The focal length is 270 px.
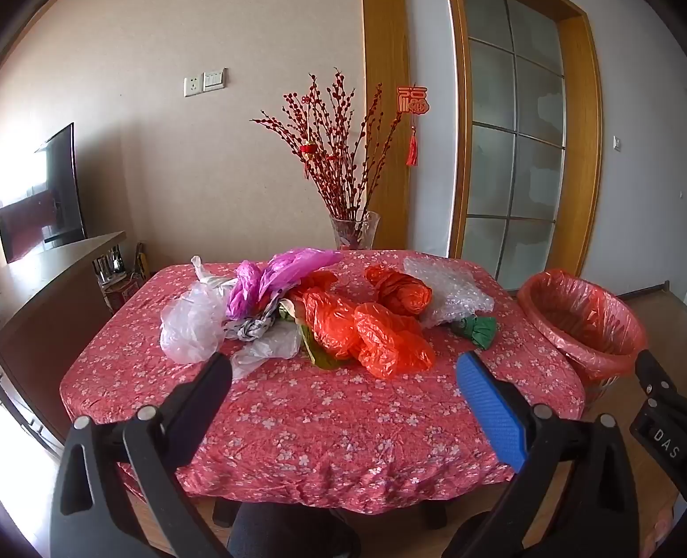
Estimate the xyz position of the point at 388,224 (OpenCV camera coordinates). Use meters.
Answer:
(0.174, -0.208, 1.020)

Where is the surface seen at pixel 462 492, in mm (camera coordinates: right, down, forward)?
(113, 204, 181)

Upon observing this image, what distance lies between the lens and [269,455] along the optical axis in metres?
0.190

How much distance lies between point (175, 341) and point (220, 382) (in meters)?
0.216

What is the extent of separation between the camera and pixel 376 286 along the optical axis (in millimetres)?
374

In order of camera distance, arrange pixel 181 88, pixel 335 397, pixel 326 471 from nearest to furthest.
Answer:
pixel 326 471
pixel 335 397
pixel 181 88

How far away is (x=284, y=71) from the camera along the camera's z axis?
0.746 metres

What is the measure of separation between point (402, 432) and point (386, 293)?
0.192 metres

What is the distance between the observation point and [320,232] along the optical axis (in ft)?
3.431

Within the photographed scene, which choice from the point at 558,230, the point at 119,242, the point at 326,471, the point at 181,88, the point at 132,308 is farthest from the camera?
the point at 558,230

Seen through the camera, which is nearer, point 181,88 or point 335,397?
point 335,397

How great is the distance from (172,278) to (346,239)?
44.4 centimetres

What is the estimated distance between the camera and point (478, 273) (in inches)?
18.85

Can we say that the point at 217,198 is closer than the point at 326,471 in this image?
No

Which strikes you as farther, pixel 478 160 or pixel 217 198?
pixel 478 160

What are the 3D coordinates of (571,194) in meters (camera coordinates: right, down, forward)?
(1.411, -0.526, 1.179)

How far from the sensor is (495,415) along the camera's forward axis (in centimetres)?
7.2

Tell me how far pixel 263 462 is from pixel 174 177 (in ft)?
3.541

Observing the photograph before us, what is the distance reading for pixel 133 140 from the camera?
772 mm

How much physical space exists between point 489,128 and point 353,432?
4.983 ft

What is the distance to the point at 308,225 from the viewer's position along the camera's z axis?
3.373 feet

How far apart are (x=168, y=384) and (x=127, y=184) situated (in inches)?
43.17

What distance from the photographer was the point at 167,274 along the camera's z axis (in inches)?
19.43
